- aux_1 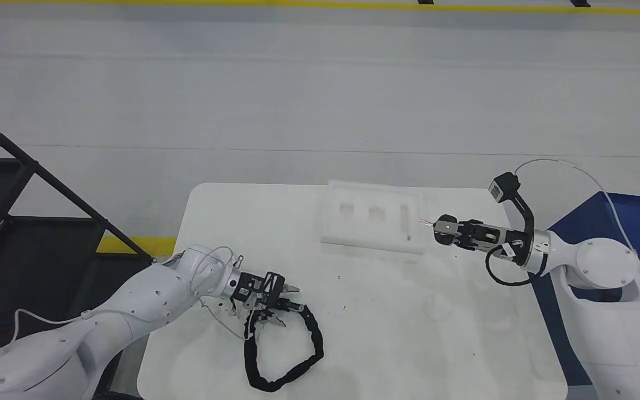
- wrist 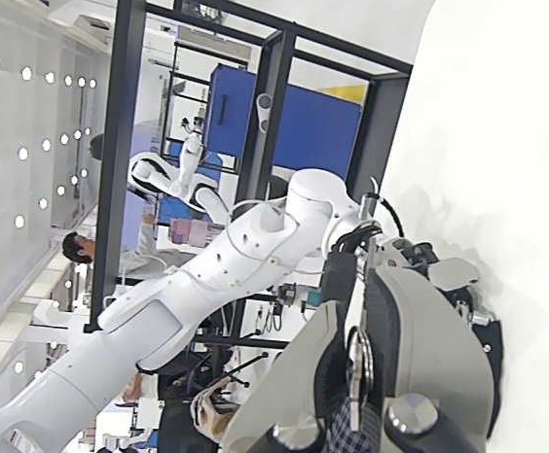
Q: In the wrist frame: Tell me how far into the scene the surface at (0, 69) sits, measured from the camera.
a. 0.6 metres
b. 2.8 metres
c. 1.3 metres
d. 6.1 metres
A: d. 6.1 metres
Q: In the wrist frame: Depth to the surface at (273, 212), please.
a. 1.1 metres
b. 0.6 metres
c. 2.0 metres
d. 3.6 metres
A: b. 0.6 metres
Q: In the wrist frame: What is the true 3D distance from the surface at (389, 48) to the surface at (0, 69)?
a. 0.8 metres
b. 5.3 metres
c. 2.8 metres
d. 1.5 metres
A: b. 5.3 metres
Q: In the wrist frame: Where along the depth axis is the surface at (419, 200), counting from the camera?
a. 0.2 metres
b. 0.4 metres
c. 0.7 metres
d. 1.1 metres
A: c. 0.7 metres
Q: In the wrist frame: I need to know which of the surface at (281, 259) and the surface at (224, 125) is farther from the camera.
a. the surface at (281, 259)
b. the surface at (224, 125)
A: b. the surface at (224, 125)
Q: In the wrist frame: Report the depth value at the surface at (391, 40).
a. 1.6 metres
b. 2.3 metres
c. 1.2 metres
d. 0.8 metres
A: b. 2.3 metres
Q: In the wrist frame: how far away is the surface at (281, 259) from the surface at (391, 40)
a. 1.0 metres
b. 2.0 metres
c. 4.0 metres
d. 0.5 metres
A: b. 2.0 metres
